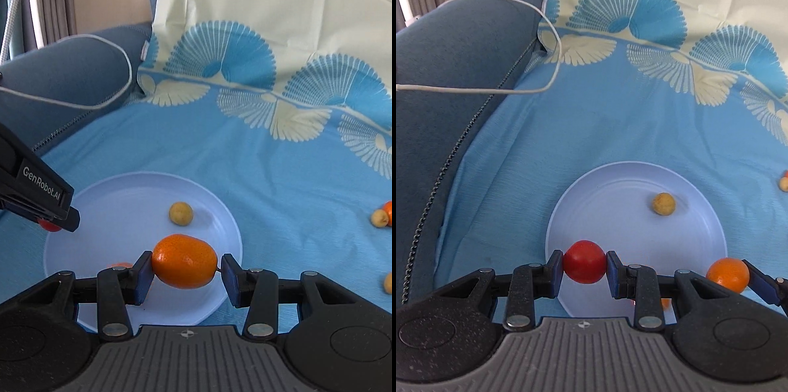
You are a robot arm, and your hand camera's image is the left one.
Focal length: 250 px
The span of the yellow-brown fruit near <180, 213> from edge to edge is 2.7 cm.
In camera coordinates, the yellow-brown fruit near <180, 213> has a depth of 26.8 cm.
